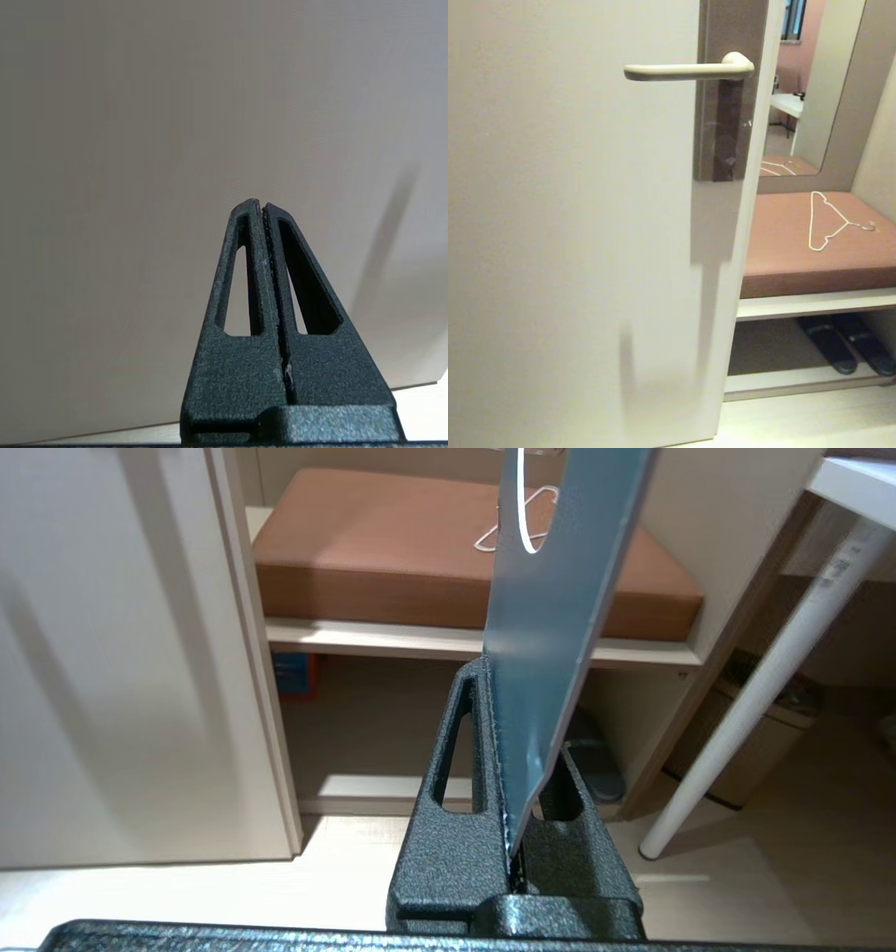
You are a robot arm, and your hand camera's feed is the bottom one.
### Checking: how far is pixel x=677, y=705 from my camera right now, in centimetres?
76.1 centimetres

### As seen in the photo, which lies farther from the camera: pixel x=238, y=682 or pixel x=600, y=716?
pixel x=600, y=716

### Taking depth into account, what's the distance between pixel x=677, y=705 and the cushion @ x=388, y=556, in centimetres?
52.5 centimetres

### depth of the cushion @ x=388, y=556
In centimetres, please.
66.0 centimetres

